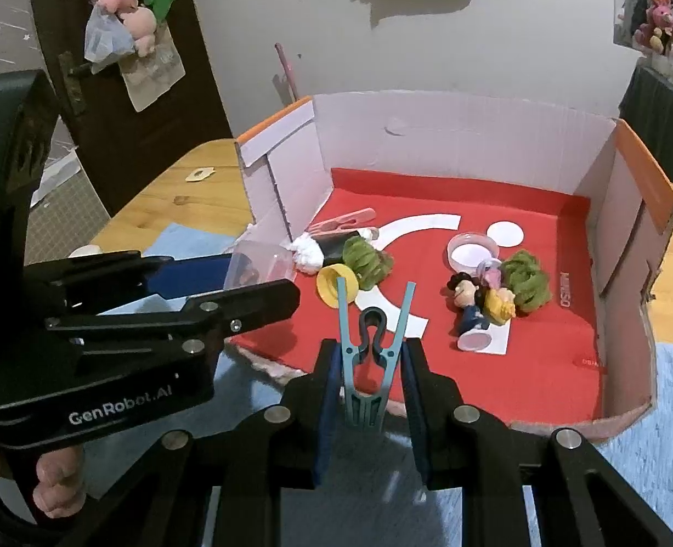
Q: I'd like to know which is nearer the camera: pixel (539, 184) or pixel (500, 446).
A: It's pixel (500, 446).
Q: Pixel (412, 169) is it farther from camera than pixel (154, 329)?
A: Yes.
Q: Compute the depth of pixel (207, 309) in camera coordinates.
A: 4.6 in, roughly.
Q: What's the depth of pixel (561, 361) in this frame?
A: It's roughly 6.7 in from the lens.
